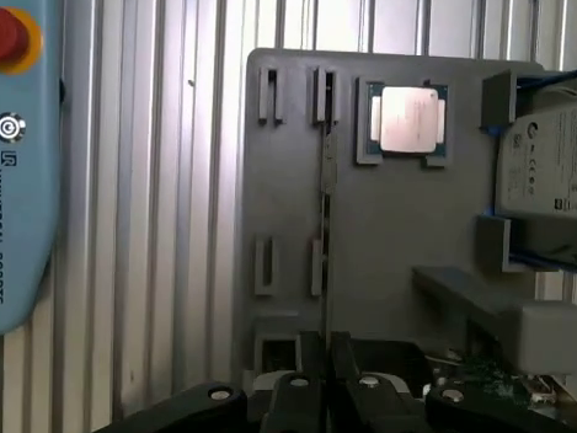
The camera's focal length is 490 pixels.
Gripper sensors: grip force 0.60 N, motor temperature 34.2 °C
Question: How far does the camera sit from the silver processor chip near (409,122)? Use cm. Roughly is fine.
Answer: 31 cm.

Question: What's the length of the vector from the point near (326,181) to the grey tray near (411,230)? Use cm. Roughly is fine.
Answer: 7 cm.

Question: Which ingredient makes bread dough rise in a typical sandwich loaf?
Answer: Yeast

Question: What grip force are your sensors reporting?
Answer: The grip force is 0.60 N.

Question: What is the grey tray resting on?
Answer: A ridged metal surface

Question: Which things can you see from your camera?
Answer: I can see a grey tray, a processor, a hard drive, part of a green circuit board, a blue device with a red button, and black gripper fingers.

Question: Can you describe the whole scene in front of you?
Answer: A grey tray with slots and holders sits on a ridged metal surface, holding a silver processor near its top and a hard drive at its right side. A light blue device with a red button is at the left edge, and black gripper fingers reach in from the bottom. Part of a green circuit board shows near the lower right.

